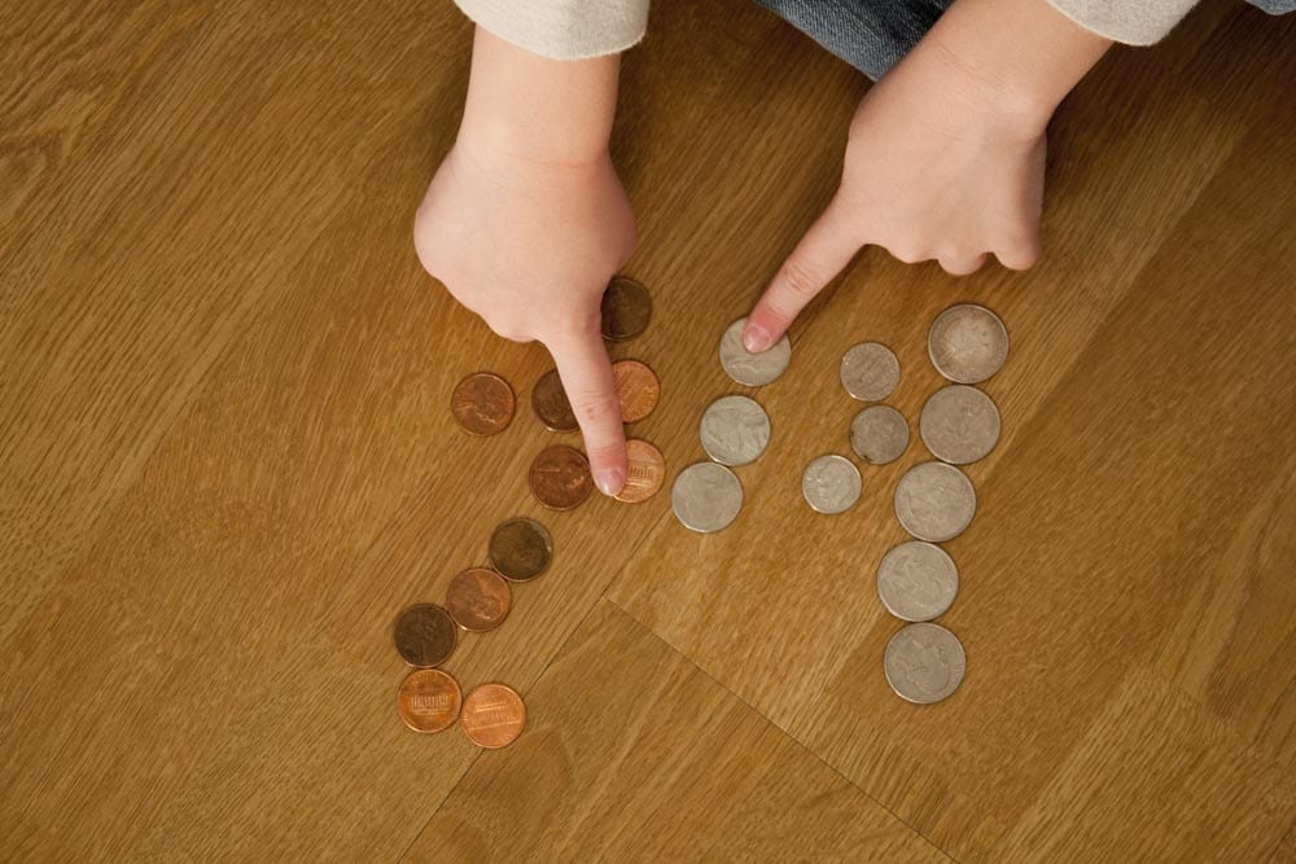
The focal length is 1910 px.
Question: I'm wondering whether the coin near (924, 663) is less wide than 4 cm.
Answer: Yes

Question: Work out how far the coin near (924, 663) is from the camera's viewpoint. Roughly is fine.
Answer: 56 cm

